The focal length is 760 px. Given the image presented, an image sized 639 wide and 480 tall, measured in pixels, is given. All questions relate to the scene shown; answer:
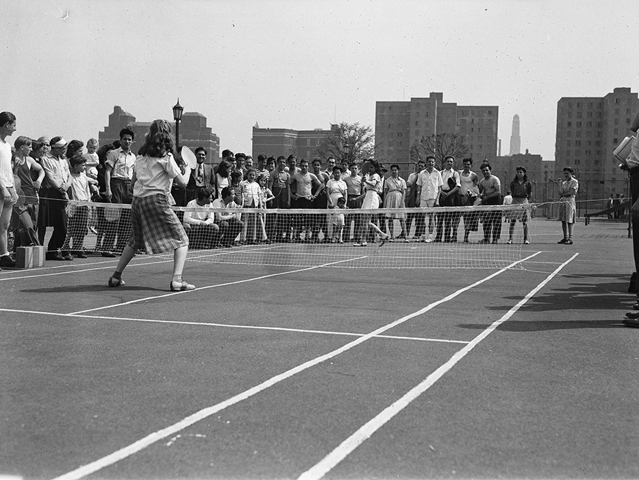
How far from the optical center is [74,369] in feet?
16.8

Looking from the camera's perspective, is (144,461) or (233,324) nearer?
(144,461)

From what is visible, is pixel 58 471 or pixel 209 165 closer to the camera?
pixel 58 471

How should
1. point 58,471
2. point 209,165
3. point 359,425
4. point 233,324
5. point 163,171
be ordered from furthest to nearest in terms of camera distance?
point 209,165 > point 163,171 > point 233,324 > point 359,425 > point 58,471

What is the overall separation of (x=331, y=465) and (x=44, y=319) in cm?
451

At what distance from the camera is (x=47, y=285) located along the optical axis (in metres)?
9.53

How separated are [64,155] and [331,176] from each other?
7.54m

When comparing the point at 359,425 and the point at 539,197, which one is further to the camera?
the point at 539,197

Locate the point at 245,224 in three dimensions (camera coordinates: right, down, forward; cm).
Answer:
(-164, -34, 1683)

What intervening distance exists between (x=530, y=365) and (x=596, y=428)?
4.65 ft

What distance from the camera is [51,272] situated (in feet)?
36.4

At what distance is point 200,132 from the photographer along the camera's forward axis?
129ft

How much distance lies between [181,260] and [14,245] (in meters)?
5.40

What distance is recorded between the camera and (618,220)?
42961 mm

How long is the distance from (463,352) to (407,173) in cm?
3669

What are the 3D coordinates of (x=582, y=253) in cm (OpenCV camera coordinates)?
(557, 28, 1603)

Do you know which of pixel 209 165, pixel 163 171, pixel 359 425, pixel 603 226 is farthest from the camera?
pixel 603 226

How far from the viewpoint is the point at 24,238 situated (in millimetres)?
12565

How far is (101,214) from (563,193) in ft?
38.6

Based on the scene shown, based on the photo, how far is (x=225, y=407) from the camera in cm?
425

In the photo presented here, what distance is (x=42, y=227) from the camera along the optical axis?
1359 centimetres

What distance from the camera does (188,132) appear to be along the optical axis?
3757cm

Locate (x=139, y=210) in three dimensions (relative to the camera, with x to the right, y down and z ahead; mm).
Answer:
(-2207, -365, 9274)
